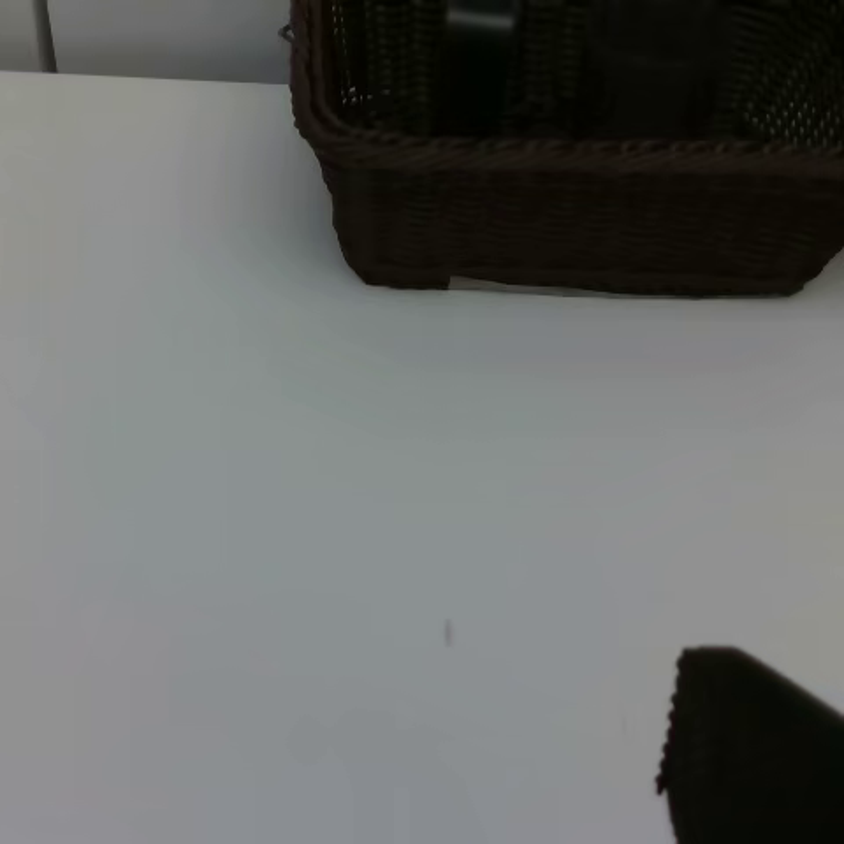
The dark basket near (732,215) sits 42.8 cm from the gripper's fingertips.
